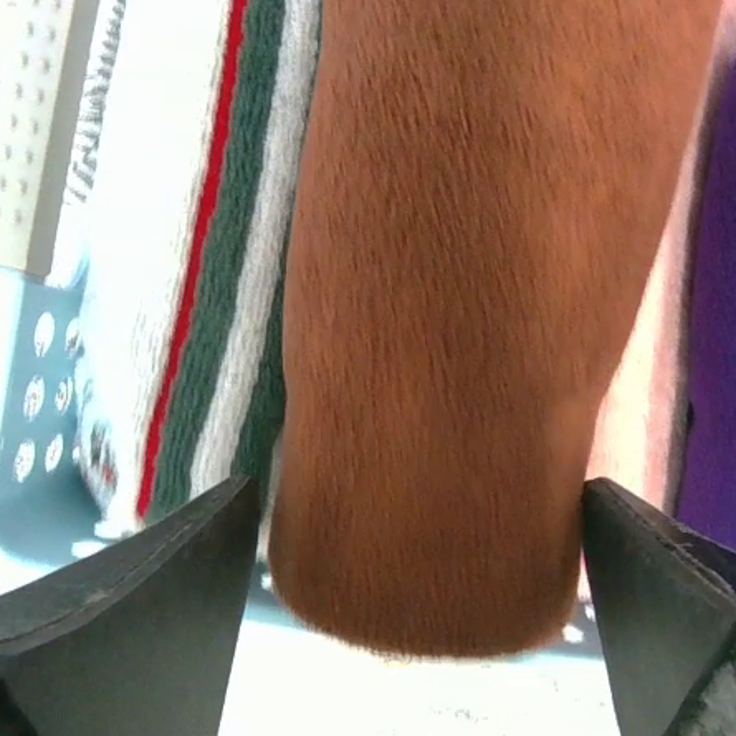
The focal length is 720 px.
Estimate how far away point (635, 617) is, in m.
0.112
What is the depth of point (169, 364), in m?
0.155
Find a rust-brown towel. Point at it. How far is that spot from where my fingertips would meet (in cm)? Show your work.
Where the fingertips would meet: pixel (417, 489), depth ≈ 14.9 cm
Rust-brown towel: pixel (500, 116), depth ≈ 11.6 cm
Ahead = object depth − fingertip depth = 11.6 − 14.9 = -3.3 cm
Right of the fingertips ≈ 1.4 cm
Down from the fingertips ≈ -6.4 cm
Total distance = √(ahead² + right² + down²) = √((-3.3)² + 1.4² + (-6.4)²) = 7.3 cm
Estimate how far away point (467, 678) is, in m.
0.259
